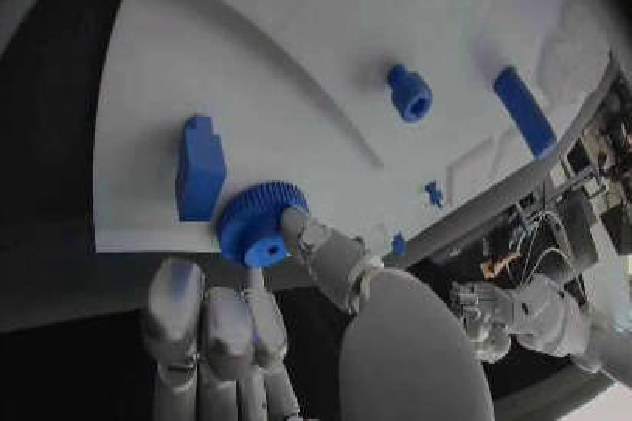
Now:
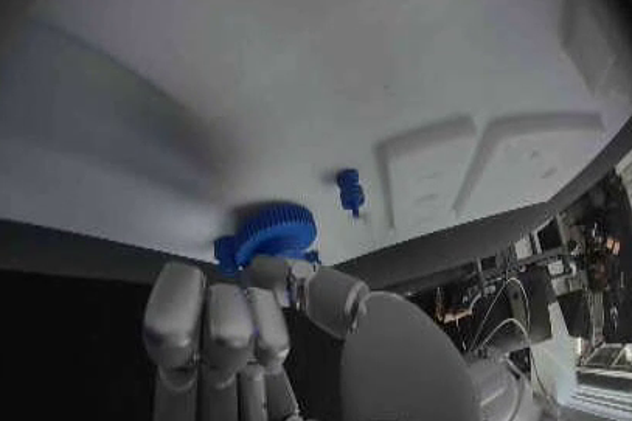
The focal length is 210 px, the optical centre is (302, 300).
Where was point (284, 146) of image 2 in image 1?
[408, 179]
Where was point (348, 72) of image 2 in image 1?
[443, 146]
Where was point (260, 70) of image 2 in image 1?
[412, 154]
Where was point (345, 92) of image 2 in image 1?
[440, 152]
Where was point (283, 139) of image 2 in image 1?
[409, 176]
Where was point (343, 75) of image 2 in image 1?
[441, 147]
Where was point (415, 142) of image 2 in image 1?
[467, 159]
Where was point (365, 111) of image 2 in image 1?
[446, 155]
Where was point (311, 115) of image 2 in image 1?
[424, 164]
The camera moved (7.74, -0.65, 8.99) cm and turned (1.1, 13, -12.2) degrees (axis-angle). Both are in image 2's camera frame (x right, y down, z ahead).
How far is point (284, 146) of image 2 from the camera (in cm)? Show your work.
Match in image 1: (408, 179)
Lens distortion: too large to triangulate
Depth by eye ~ 8.8 cm
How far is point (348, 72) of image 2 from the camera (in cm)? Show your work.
Match in image 1: (443, 146)
Lens distortion: too large to triangulate
Depth by eye ~ 5.5 cm
